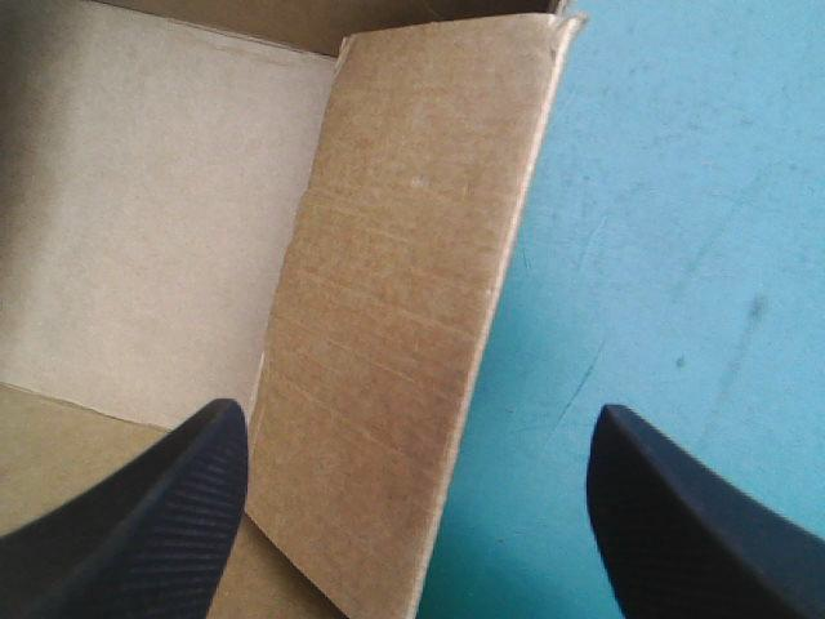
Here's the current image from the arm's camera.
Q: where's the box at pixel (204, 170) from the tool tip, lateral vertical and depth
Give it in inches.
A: You'd move 3.6 in to the left, 0.7 in up and 6.9 in forward.
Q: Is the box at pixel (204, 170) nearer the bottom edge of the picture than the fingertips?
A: No.
